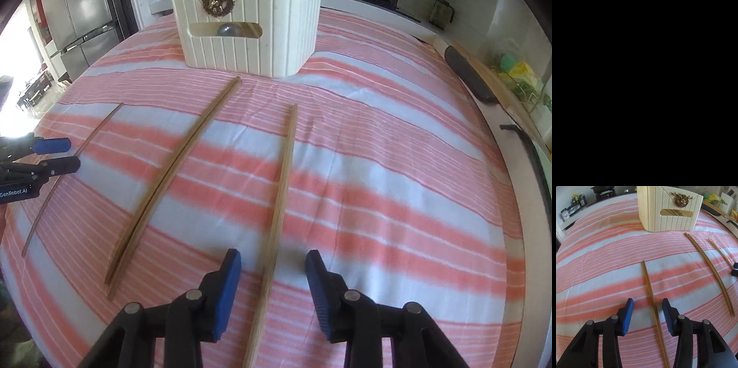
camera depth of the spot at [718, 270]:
0.145 m
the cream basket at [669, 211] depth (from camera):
0.151 m
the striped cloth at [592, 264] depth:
0.157 m
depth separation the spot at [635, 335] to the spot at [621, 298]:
0.025 m
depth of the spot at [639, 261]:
0.156 m
